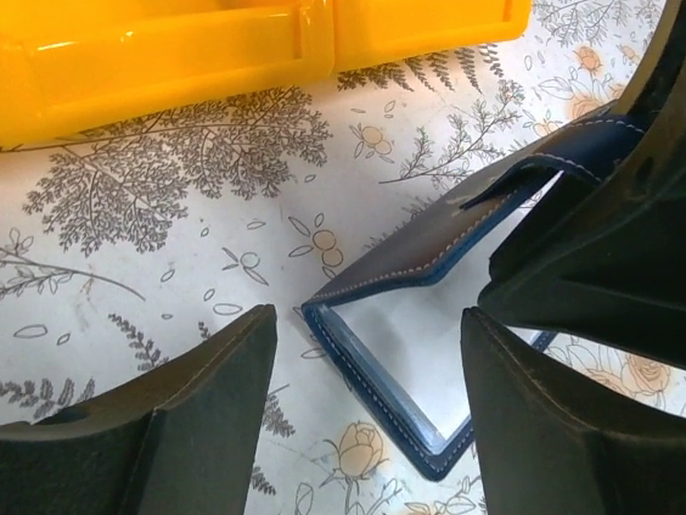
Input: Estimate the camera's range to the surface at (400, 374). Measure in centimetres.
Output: Roughly 19.9 centimetres from the viewpoint.
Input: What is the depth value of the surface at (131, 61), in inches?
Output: Approximately 6.7 inches.
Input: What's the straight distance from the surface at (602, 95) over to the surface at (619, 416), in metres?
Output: About 0.300 metres.
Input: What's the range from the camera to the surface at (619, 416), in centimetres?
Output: The camera is 7.1 centimetres from the surface at (619, 416).
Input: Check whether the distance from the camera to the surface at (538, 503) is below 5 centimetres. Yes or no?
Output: No.
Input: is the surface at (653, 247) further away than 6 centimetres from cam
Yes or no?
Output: Yes.
